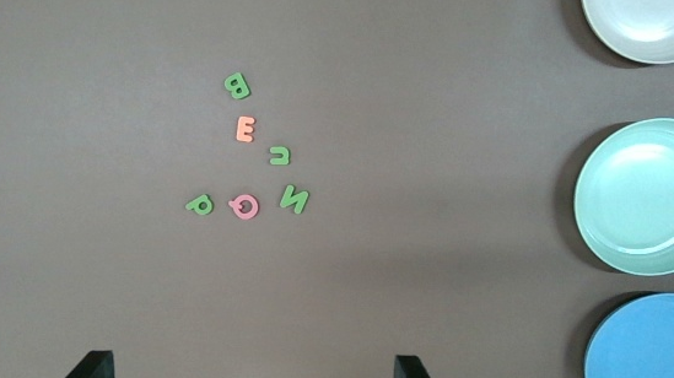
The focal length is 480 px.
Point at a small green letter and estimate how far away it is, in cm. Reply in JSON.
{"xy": [236, 84], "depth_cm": 61.4}
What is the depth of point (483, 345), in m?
0.642
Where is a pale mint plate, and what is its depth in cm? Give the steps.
Pixel: (623, 203)
Edges: (624, 128), (624, 271)
Span in pixels = 271 − 128 = 143 px
Real span ≈ 18.2 cm
Distance = focal length × real span ÷ span in pixels = 480 × 18.2 ÷ 143 = 61.1 cm
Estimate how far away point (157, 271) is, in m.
0.647
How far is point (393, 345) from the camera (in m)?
0.646
